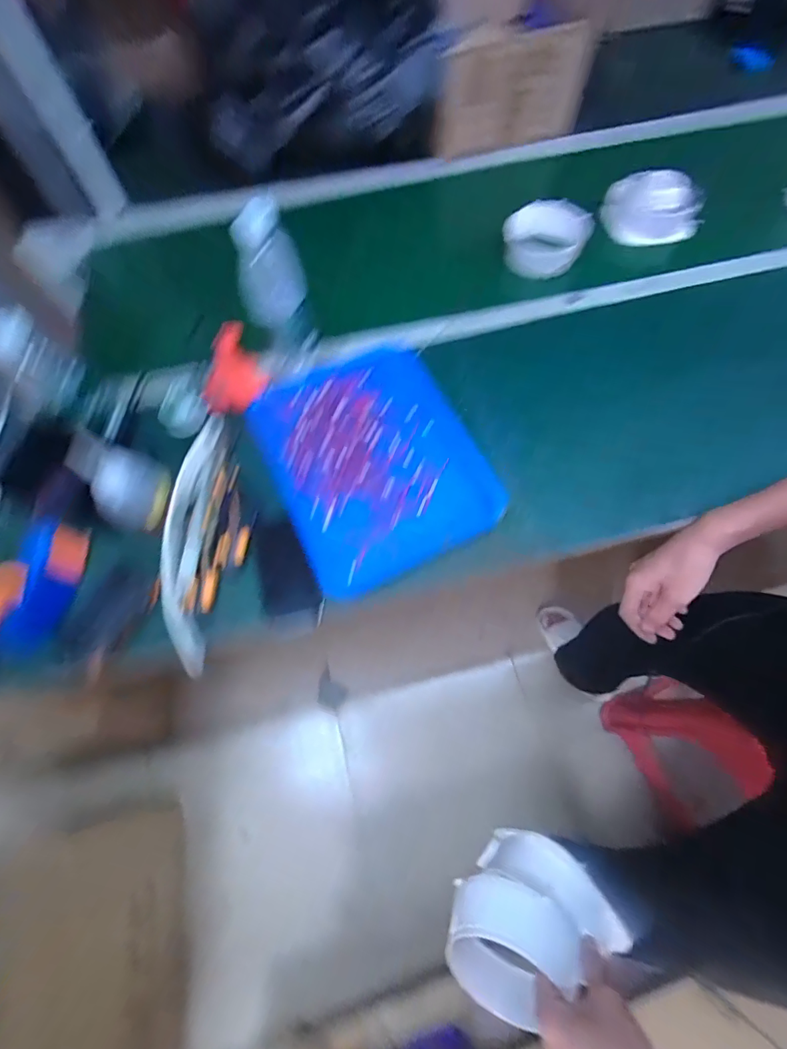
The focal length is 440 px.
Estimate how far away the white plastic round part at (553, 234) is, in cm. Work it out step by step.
Opposite edges: (502, 230), (593, 230)
Physical span ≈ 16.7 cm
Span in the image = 593 - 502 = 91 px
Depth = focal length × physical span / span in the image = 440 × 16.7 / 91 = 80.7 cm
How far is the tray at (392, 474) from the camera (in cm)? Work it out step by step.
Opposite edges: (333, 362), (423, 565)
Physical span ≈ 31.0 cm
Span in the image = √((423 - 333)² + (565 - 362)²) = 222 px
Depth = focal length × physical span / span in the image = 440 × 31.0 / 222 = 61.4 cm
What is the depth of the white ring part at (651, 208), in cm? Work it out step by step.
Opposite edges: (600, 208), (702, 208)
Physical span ≈ 18.6 cm
Span in the image = 702 - 600 = 102 px
Depth = focal length × physical span / span in the image = 440 × 18.6 / 102 = 80.2 cm
